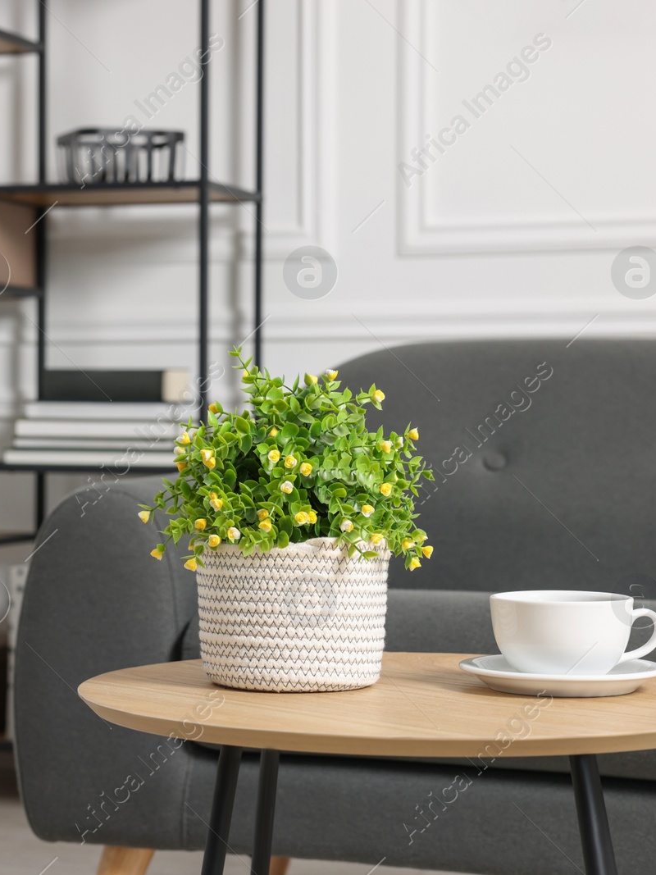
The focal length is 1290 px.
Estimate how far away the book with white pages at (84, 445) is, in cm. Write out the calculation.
Endpoints: (11, 444), (175, 445)
Actual span ≈ 32.6 cm
Apparent span = √((175 - 11)² + (445 - 444)²) = 164 px
Distance = focal length · actual span / apparent span = 1290 · 32.6 / 164 = 256.4 cm
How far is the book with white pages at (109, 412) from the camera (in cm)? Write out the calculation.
Endpoints: (23, 410), (195, 412)
Actual span ≈ 34.1 cm
Apparent span = √((195 - 23)² + (412 - 410)²) = 172 px
Distance = focal length · actual span / apparent span = 1290 · 34.1 / 172 = 255.8 cm
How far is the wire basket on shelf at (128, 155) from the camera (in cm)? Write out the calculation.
Endpoints: (56, 142), (184, 139)
Actual span ≈ 25.6 cm
Apparent span = √((184 - 56)² + (142 - 139)²) = 128 px
Distance = focal length · actual span / apparent span = 1290 · 25.6 / 128 = 258.0 cm
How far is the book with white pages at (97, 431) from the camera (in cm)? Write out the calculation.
Endpoints: (14, 428), (180, 431)
Actual span ≈ 32.8 cm
Apparent span = √((180 - 14)² + (431 - 428)²) = 166 px
Distance = focal length · actual span / apparent span = 1290 · 32.8 / 166 = 254.9 cm
